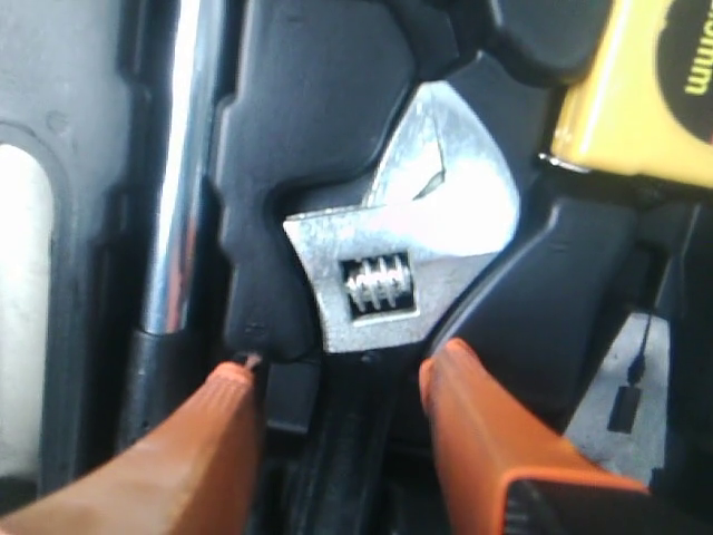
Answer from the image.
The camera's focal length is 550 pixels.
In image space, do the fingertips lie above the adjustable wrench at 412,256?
no

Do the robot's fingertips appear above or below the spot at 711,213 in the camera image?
below

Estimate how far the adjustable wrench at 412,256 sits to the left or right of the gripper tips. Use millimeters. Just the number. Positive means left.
-11

